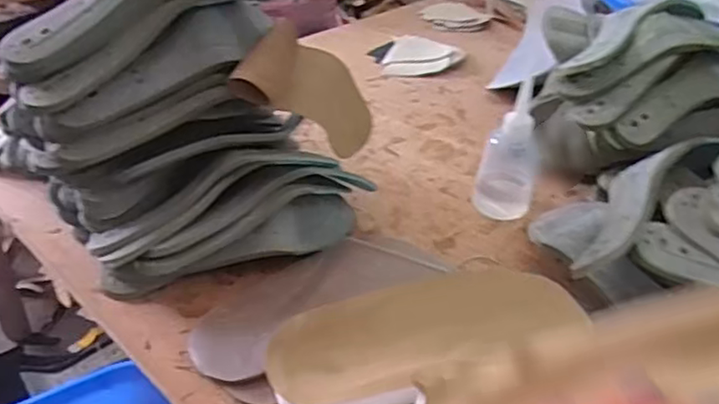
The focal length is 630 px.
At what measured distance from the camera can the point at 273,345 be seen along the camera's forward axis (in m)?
0.46

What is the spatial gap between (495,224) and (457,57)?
1.425 feet

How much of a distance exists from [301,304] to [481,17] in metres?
0.83

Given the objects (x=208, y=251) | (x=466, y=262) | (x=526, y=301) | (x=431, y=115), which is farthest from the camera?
(x=431, y=115)

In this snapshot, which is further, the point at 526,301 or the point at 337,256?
the point at 337,256

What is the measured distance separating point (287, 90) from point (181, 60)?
0.10m

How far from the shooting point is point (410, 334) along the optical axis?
490mm

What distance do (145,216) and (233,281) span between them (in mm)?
102

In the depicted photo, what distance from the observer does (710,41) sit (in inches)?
26.61

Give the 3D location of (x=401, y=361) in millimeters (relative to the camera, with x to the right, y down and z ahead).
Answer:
(32, 120, 476)

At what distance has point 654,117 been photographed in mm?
677

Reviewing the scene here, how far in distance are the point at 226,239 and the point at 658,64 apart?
0.50m

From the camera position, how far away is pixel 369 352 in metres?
0.47

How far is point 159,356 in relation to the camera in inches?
21.03

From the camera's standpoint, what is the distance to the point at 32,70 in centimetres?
53.8

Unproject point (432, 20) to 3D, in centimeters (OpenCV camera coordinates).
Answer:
(14.2, -35.2, 122.6)

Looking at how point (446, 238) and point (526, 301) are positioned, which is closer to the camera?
point (526, 301)

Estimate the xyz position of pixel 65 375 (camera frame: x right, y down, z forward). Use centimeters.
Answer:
(-50.1, 29.6, 108.0)

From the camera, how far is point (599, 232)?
58.1 cm

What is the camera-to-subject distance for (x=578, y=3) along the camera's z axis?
1.08 m

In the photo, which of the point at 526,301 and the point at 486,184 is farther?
the point at 486,184

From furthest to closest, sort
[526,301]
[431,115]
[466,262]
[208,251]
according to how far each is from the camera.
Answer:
[431,115]
[466,262]
[208,251]
[526,301]

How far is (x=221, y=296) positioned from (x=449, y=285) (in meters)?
0.21
